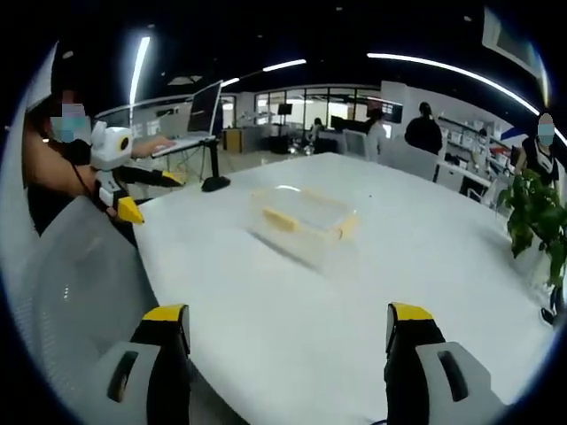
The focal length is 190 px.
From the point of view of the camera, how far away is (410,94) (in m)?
3.419

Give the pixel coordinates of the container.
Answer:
(306, 217)

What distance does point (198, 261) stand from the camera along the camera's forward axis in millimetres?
283

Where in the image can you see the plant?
(536, 217)

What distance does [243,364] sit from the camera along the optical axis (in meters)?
0.147

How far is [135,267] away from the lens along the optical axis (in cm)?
25.2

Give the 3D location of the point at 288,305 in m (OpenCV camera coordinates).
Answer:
(0.003, 0.113, 0.221)

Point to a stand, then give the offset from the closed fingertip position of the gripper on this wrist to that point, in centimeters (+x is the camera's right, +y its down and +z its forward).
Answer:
[214, 164], offset (-37.9, -33.1, 76.5)

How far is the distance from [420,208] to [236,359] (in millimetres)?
618

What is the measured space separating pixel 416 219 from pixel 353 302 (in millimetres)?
355

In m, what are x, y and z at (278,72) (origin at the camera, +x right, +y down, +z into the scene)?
(-0.237, -4.640, 4.659)

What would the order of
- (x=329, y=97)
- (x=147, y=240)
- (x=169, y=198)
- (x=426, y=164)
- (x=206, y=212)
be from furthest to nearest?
1. (x=329, y=97)
2. (x=426, y=164)
3. (x=169, y=198)
4. (x=206, y=212)
5. (x=147, y=240)

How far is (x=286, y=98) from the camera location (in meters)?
5.012

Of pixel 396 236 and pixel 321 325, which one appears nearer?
pixel 321 325

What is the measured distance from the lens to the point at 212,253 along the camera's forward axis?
302mm

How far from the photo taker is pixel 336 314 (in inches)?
8.14

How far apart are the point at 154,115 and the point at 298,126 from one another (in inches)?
169.52

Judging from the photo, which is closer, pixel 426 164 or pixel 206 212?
pixel 206 212

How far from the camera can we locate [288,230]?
28.8 centimetres

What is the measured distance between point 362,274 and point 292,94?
19.882ft
